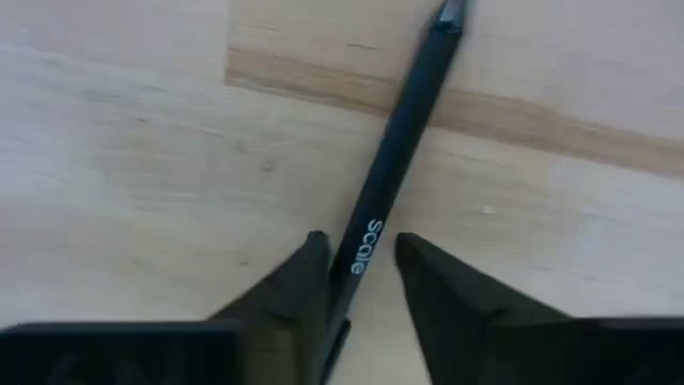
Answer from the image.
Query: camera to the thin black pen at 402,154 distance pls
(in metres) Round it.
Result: 0.09 m
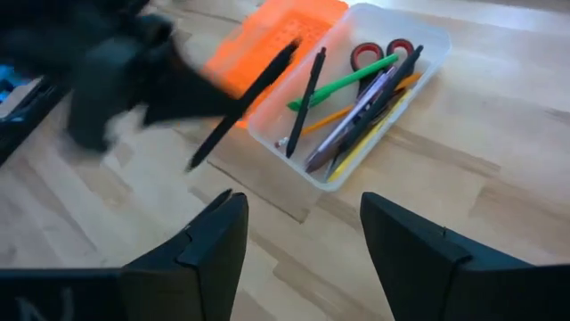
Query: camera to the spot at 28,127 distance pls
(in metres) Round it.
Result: 0.56 m
